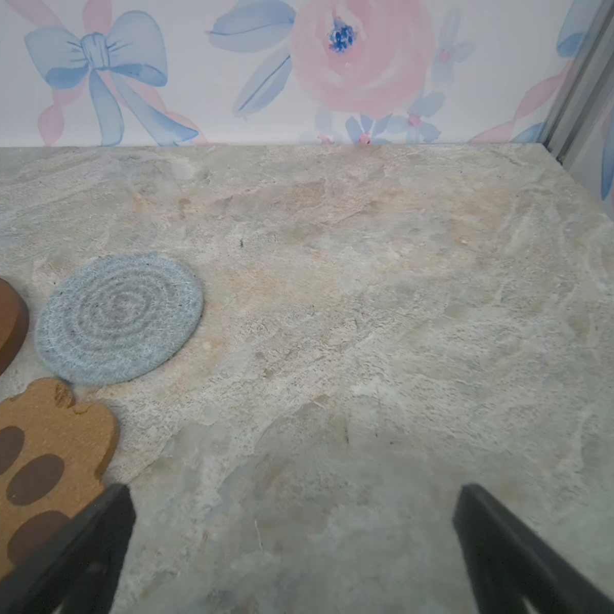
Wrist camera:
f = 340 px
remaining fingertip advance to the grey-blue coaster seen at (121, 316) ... 0.135 metres.
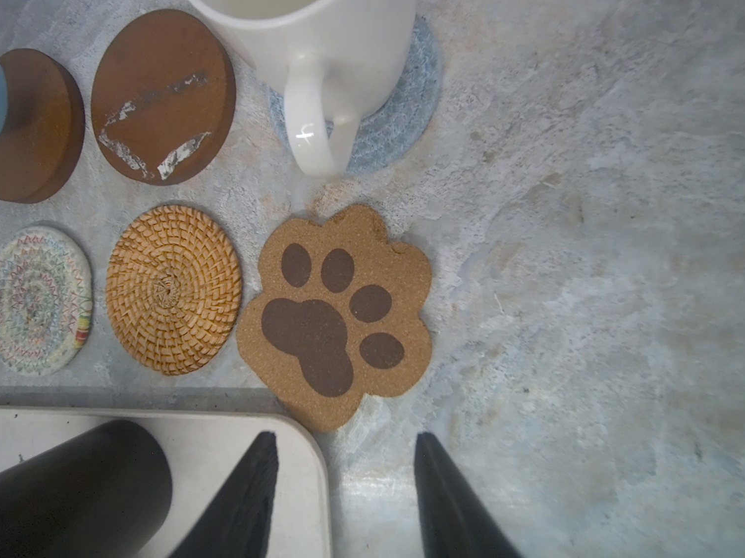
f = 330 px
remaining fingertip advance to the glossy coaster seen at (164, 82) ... 0.188 metres.
